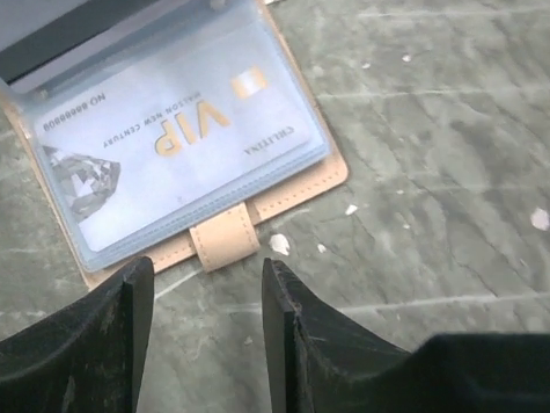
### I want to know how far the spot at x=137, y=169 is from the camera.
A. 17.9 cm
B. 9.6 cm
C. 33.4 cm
A

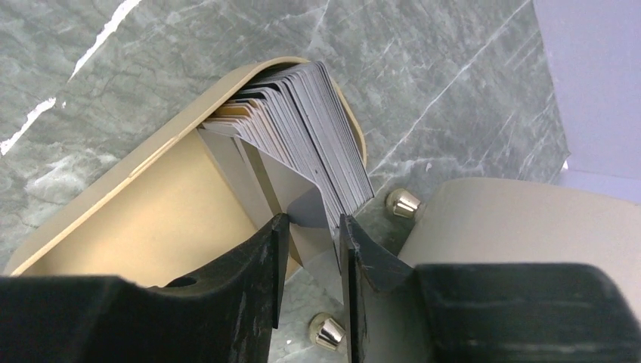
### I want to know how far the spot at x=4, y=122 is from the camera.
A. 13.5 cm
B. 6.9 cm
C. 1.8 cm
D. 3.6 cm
A

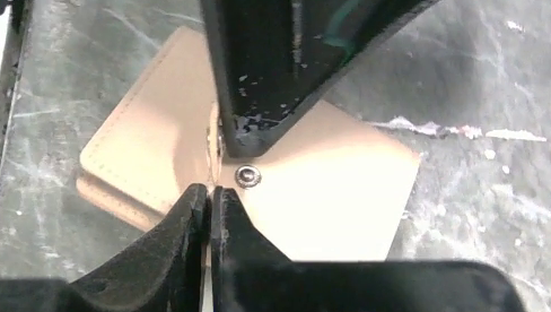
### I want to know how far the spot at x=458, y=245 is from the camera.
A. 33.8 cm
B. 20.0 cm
B

